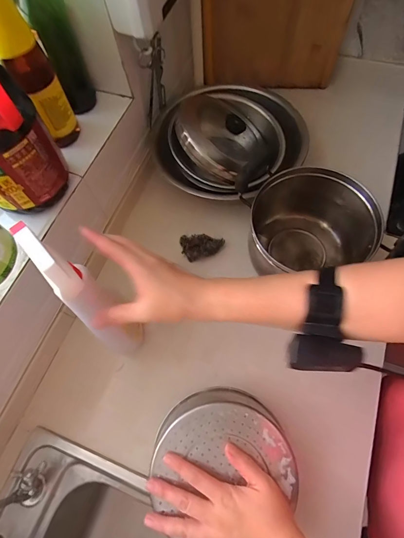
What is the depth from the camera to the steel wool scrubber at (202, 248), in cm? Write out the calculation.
Opposite edges: (180, 245), (225, 242)
True size across the view ≈ 8.8 cm
Apparent size = √((225 - 180)² + (245 - 242)²) = 45 px
Focal length ≈ 300 px
Distance = focal length × true size / apparent size = 300 × 8.8 / 45 = 58.7 cm
